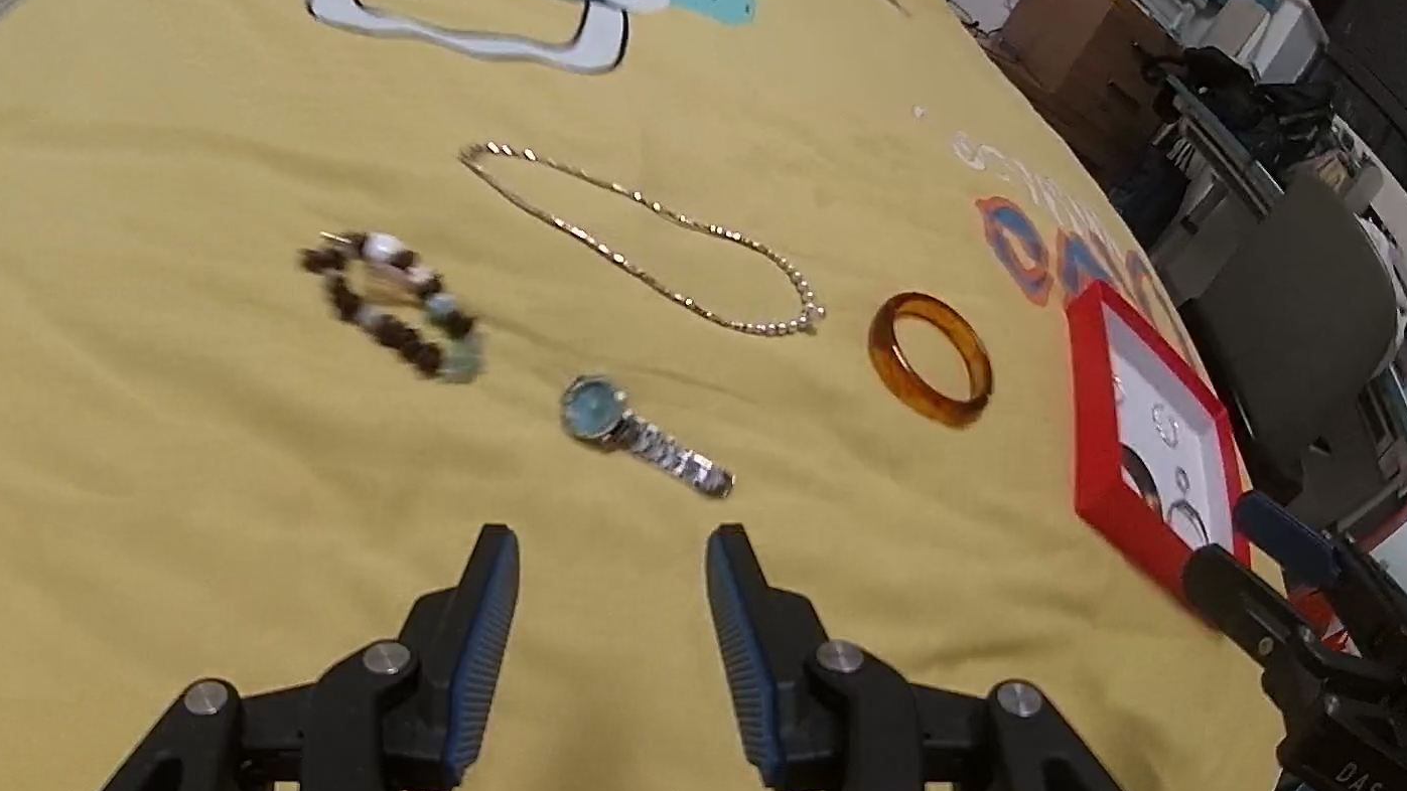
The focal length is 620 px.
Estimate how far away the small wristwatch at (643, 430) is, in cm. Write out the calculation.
Actual span: about 6.1 cm
Edges: (562, 395), (710, 460)
Apparent span = sqrt((710 - 562)^2 + (460 - 395)^2) = 162 px
Depth = focal length * actual span / apparent span = 620 * 6.1 / 162 = 23.3 cm
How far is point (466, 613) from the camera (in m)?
0.089
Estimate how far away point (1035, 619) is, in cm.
21.9
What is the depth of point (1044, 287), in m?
0.380
